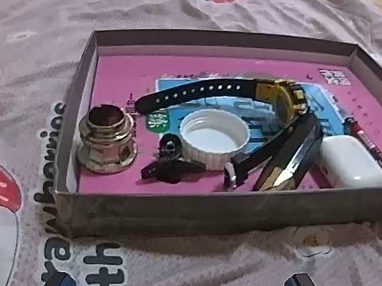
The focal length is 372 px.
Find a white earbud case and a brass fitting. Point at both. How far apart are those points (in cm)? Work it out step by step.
White earbud case: pixel (350, 163), depth ≈ 24.6 cm
Brass fitting: pixel (105, 138), depth ≈ 23.8 cm
Difference in the image plane ≈ 17.2 cm
Depth difference = 24.6 - 23.8 = 0.8 cm
Distance = sqrt(difference in the image plane^2 + depth difference^2) = sqrt(17.2^2 + 0.8^2) = 17.2 cm
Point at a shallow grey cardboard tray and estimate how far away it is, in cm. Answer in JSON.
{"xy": [250, 211], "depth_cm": 21.8}
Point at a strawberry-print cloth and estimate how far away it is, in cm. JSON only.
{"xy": [9, 69], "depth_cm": 33.6}
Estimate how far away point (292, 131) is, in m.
0.253
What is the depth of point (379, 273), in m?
0.220
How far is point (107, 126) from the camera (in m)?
0.236
